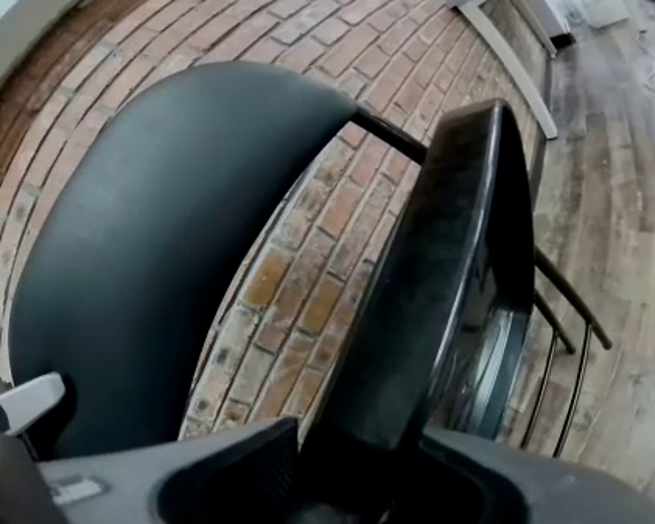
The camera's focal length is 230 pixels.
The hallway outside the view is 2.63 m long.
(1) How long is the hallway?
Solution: The hallway is 2.63 m long.
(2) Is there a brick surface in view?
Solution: Yes, a brick surface is visible behind the chair.
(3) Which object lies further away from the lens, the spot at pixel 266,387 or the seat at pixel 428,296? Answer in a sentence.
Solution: I'd go with the spot at pixel 266,387.
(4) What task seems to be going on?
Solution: The gripper seems to be near a black chair, perhaps to handle or move it, but the exact task isn't clear.
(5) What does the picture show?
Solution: A tilted close-up shows a black padded chair with metal bars in front of a brick wall, with a wood-look floor to the right and gripper parts along the bottom edge.
